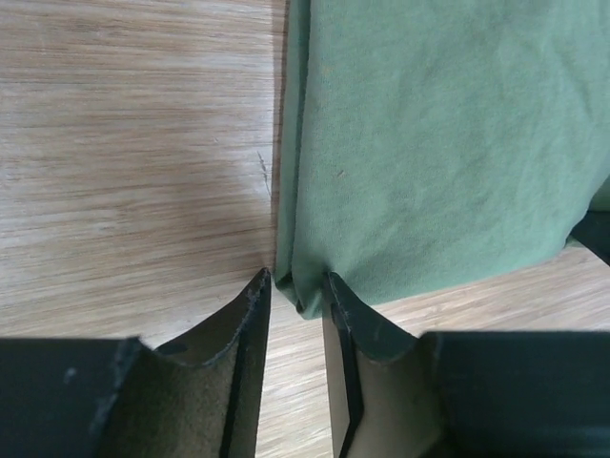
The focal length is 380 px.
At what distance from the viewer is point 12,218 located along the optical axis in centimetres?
10.7

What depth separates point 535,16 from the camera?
14.9cm

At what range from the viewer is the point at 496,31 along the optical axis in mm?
145

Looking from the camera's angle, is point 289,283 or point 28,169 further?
point 289,283

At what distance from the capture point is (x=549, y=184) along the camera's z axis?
7.65 inches

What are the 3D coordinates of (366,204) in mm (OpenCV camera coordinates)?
(25, -11, 152)

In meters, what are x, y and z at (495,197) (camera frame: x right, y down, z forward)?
(0.092, -0.017, 0.181)

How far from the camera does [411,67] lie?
13.6 cm

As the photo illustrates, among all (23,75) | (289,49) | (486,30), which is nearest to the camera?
(23,75)

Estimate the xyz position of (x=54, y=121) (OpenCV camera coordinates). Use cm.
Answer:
(-6.9, -3.0, 10.1)

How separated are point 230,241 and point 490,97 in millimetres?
124

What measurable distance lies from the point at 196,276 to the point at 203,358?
7.8cm

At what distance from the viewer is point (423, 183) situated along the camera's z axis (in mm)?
161

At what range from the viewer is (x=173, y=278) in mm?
136

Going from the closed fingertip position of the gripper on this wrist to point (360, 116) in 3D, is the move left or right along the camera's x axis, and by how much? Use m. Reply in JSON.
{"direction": "right", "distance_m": 0.023}

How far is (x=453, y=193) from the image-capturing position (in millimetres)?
170

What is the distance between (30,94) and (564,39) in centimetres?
20.0

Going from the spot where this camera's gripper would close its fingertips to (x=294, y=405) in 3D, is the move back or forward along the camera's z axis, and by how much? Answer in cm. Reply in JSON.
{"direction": "forward", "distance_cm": 4.5}

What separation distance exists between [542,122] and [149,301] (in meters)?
0.190

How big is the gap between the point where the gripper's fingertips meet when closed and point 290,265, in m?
0.006

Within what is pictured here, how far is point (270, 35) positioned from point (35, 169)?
0.078 metres

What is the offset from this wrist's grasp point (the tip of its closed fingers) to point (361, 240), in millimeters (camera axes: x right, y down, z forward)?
(27, -14, 8)

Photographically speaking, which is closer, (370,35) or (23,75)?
(23,75)

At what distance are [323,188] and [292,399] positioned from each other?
115mm

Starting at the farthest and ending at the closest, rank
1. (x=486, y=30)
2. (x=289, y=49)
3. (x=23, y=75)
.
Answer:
1. (x=486, y=30)
2. (x=289, y=49)
3. (x=23, y=75)

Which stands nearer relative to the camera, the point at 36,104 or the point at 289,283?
the point at 36,104

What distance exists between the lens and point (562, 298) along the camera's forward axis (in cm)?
27.0
